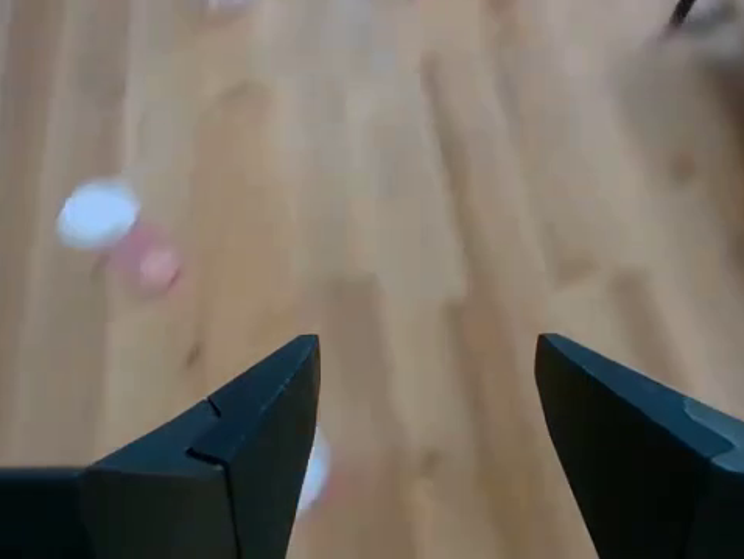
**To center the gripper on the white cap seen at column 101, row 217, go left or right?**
Left.

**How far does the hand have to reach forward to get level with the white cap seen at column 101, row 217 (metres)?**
Roughly 0.167 metres.

